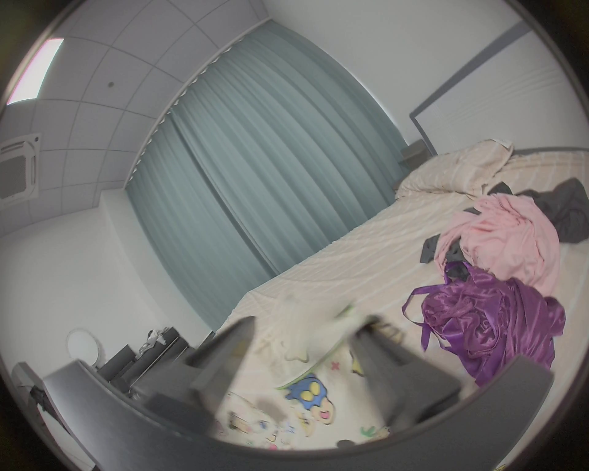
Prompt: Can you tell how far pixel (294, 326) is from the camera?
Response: Approximately 52.6 centimetres

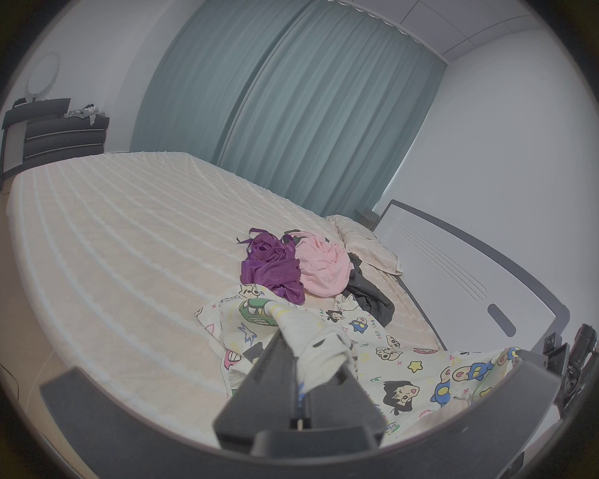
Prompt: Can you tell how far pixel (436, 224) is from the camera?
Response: Approximately 76.9 centimetres

